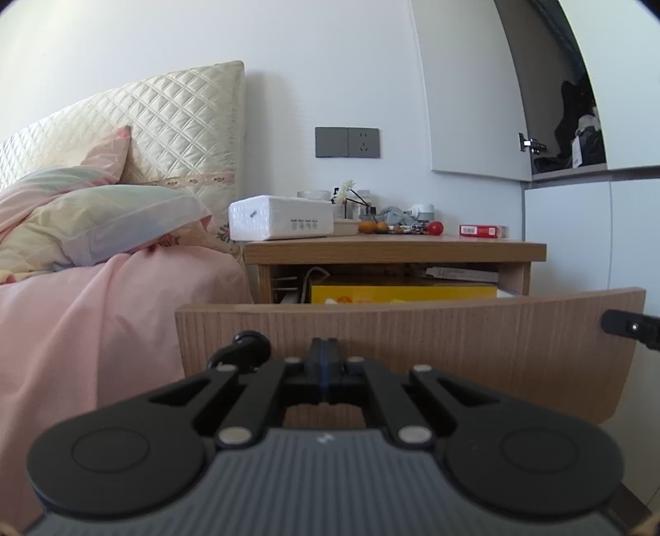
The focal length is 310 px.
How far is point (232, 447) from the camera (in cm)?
5.5
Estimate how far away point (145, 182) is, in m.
0.60
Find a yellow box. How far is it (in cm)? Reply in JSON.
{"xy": [338, 289], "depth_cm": 37.0}
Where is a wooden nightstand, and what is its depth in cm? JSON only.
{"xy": [358, 254], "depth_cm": 34.0}
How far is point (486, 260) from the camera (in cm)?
34.2
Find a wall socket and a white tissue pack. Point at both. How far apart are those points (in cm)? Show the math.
Wall socket: at (363, 140), depth ≈ 75.0 cm
White tissue pack: at (262, 216), depth ≈ 37.6 cm
Offset in the image plane ≈ 33.1 cm
Depth offset = 75.0 - 37.6 = 37.4 cm
Distance = sqrt(offset in the image plane^2 + depth offset^2) = sqrt(33.1^2 + 37.4^2) = 49.9 cm
